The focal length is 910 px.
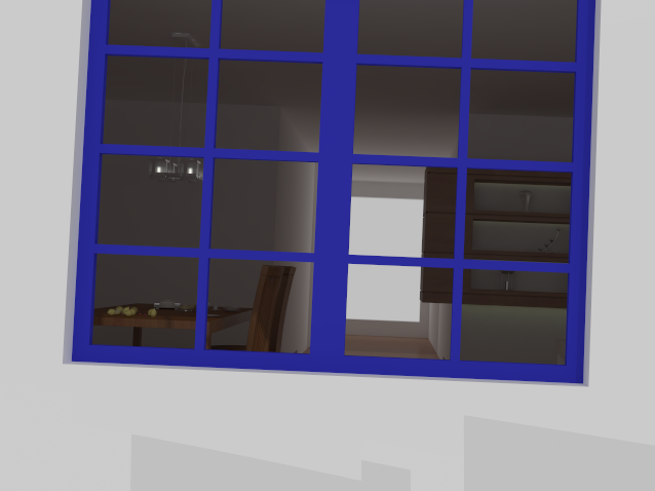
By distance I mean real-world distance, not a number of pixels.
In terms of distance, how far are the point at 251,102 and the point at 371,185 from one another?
687 cm

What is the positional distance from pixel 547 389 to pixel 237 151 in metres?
1.28

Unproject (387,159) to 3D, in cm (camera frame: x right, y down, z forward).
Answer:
(20, -29, 303)

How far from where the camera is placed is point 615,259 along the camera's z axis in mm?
2889

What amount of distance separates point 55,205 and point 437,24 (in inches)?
115

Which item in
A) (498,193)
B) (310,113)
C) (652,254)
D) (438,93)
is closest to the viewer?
(652,254)

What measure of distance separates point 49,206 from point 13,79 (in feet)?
1.43

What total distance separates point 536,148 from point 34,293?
5868 mm

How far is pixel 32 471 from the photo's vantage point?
3.00 metres

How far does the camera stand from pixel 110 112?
8.35 meters

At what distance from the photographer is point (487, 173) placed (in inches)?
304

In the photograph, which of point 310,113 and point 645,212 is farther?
point 310,113

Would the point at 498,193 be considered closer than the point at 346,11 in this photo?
No

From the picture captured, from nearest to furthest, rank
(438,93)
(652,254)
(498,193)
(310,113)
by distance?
(652,254) → (438,93) → (498,193) → (310,113)

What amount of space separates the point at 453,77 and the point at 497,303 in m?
2.08

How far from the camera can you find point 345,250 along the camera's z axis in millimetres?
3034

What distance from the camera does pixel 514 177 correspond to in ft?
25.3

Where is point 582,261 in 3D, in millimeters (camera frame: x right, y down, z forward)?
(846, 53, 2980)

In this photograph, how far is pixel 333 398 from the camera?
2939mm

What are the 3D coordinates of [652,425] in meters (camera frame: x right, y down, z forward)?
(1.04, 0.58, 2.87)

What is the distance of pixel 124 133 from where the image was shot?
833 cm

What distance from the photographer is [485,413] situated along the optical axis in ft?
9.53

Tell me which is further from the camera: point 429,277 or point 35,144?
point 429,277
